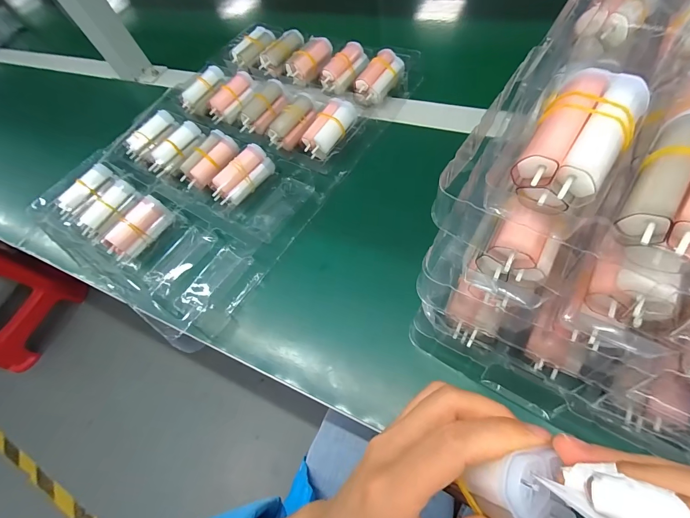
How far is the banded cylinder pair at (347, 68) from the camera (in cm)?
40.0
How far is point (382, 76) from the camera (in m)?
0.366
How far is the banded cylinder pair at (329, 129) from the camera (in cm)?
34.9
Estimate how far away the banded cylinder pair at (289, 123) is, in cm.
36.4
